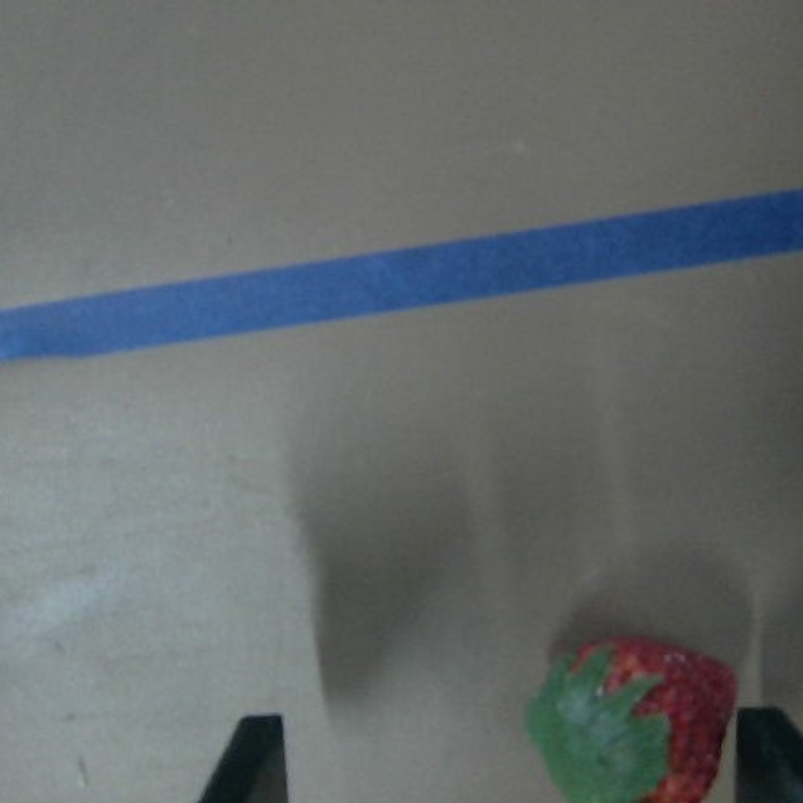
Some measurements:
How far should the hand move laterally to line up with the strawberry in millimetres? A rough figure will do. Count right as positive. 18
